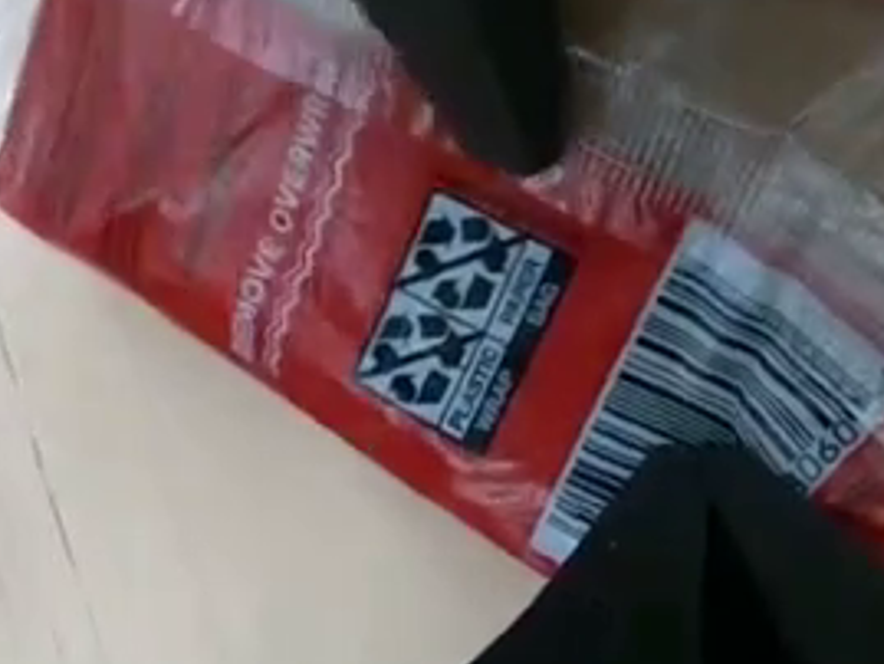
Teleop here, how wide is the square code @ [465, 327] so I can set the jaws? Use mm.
20
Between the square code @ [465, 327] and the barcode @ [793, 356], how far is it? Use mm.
41
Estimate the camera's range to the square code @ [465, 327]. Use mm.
135
